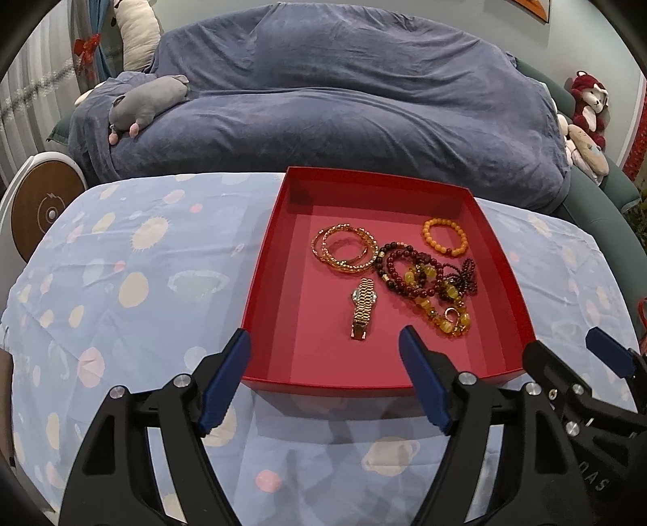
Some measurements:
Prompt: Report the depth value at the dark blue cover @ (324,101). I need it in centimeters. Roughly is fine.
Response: About 74cm.

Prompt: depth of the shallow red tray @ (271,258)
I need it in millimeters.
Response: Depth: 228mm.

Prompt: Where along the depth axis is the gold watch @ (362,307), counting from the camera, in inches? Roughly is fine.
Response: The camera is 8in from the gold watch @ (362,307).

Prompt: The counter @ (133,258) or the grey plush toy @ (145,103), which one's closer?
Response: Going with the counter.

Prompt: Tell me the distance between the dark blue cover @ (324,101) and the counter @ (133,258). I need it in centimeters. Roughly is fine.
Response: That's roughly 79cm.

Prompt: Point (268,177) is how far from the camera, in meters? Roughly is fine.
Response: It's about 0.36m away.

